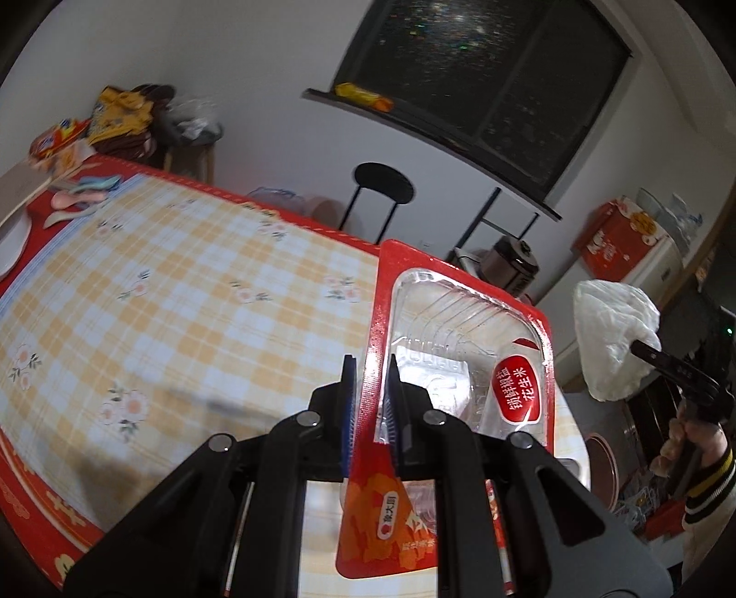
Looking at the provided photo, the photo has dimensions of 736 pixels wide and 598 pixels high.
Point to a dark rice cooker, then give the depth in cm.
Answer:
(513,264), 122.4 cm

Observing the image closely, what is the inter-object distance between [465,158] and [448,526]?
1.440 metres

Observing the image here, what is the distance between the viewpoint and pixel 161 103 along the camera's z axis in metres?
0.668

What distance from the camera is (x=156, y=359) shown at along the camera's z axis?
0.265 metres

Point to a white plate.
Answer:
(11, 248)

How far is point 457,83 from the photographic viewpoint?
1.028 meters

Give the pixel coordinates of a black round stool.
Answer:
[384, 182]

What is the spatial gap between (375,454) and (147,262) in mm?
441

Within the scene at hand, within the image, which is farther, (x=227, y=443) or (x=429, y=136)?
(x=429, y=136)

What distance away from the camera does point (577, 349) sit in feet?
4.534

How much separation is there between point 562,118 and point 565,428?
165.3 cm

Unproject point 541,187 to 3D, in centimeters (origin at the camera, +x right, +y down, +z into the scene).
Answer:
(108.7, -67.1, 144.6)

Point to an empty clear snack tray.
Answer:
[460,349]

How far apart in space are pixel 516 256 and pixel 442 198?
47.5 centimetres

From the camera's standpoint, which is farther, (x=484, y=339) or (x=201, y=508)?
(x=484, y=339)

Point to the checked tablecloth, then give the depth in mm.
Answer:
[183,294], 342 mm

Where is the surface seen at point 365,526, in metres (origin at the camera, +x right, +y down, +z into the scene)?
(-0.001, 0.081, 0.075)

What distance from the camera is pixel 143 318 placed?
286mm

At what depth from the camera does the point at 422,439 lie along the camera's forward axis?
74 millimetres

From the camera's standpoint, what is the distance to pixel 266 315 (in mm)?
383

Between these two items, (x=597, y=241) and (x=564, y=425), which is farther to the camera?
(x=597, y=241)

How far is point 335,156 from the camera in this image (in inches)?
46.29
